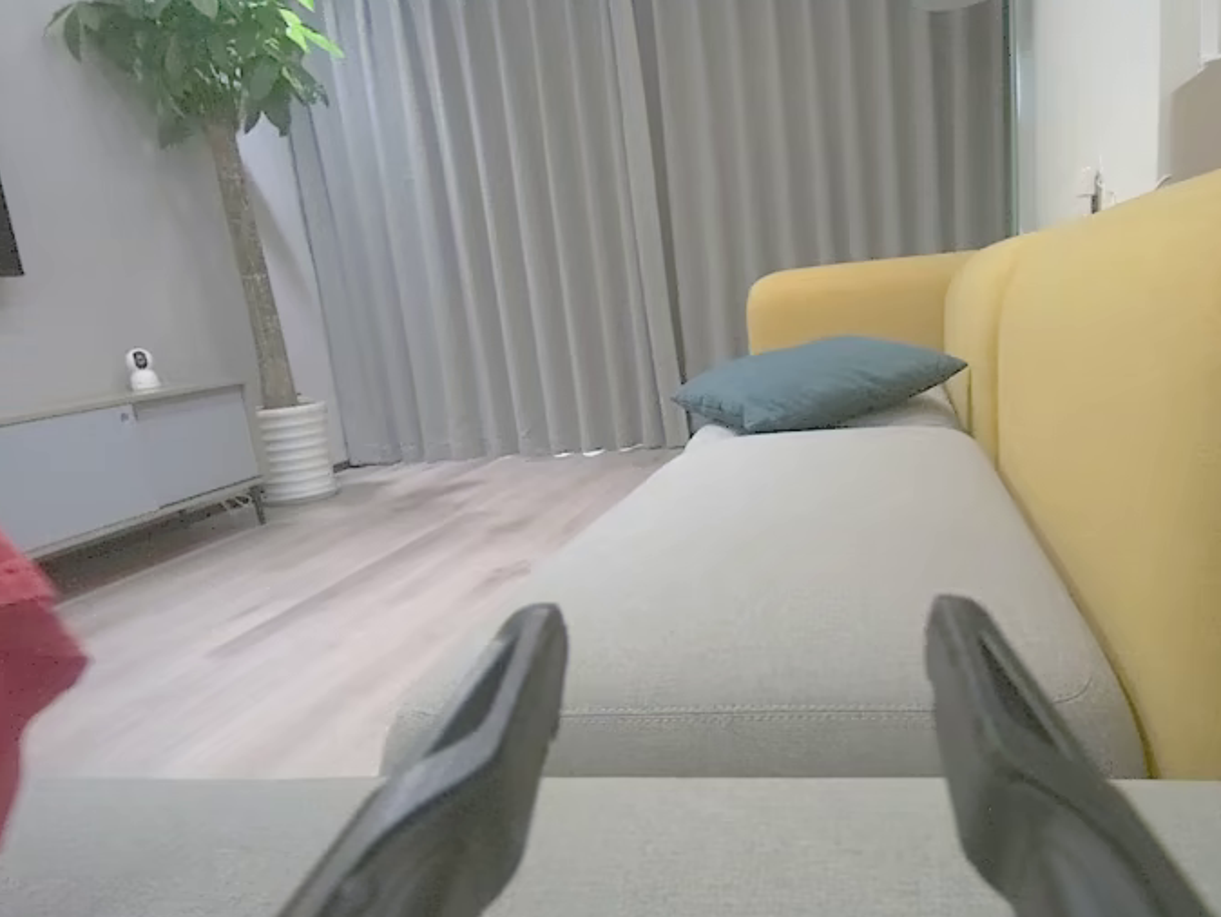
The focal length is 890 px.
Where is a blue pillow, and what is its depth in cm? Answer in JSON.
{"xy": [834, 379], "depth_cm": 173.0}
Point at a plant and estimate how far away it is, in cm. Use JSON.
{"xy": [205, 38], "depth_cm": 291.7}
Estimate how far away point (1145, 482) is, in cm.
62.7
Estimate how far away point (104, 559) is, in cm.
279.2
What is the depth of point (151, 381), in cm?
294.6
